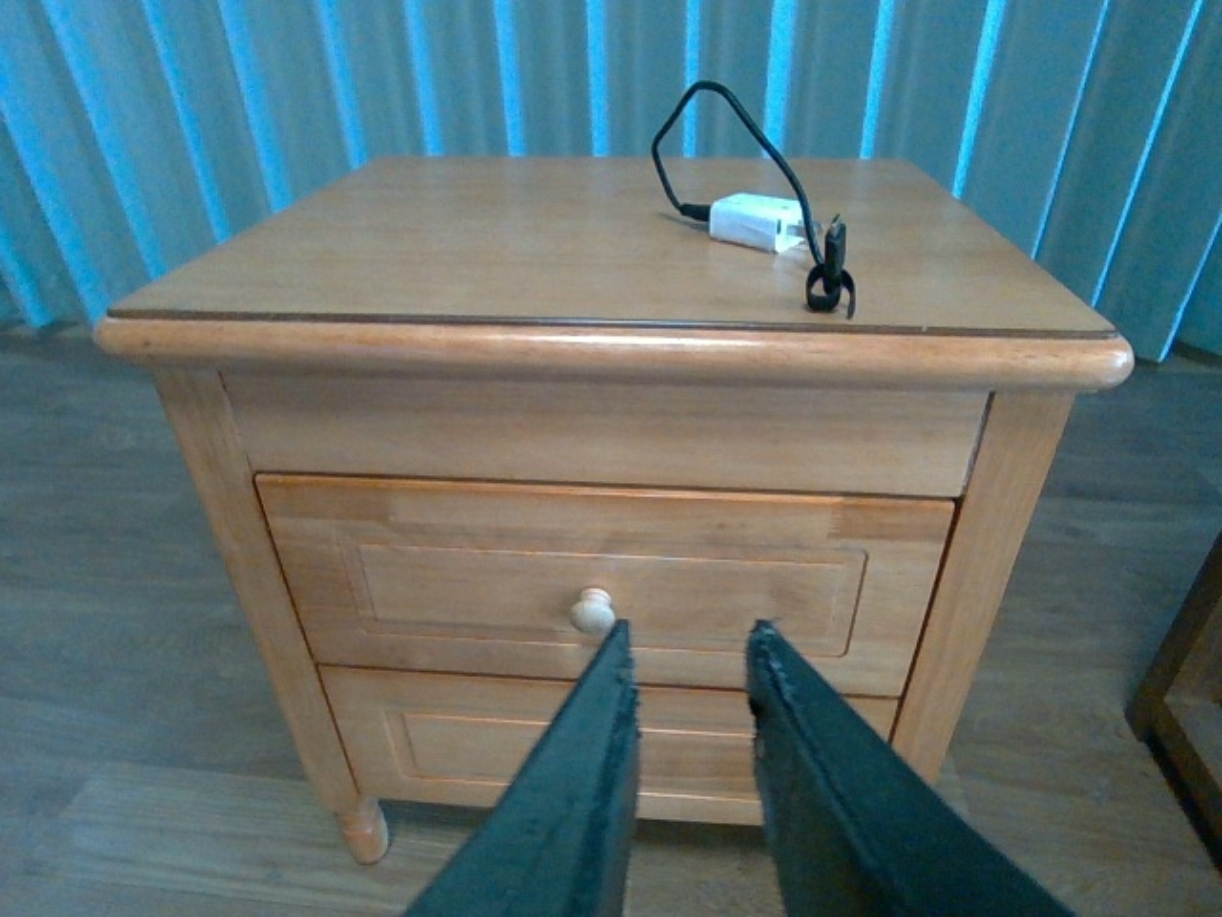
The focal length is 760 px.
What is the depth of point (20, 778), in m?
0.716
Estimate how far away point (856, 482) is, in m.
0.378
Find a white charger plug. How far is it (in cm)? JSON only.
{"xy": [758, 224], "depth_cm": 42.8}
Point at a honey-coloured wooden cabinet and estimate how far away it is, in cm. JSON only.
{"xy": [611, 402], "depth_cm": 36.4}
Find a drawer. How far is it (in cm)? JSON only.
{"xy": [608, 583], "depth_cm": 42.7}
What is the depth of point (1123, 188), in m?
1.264
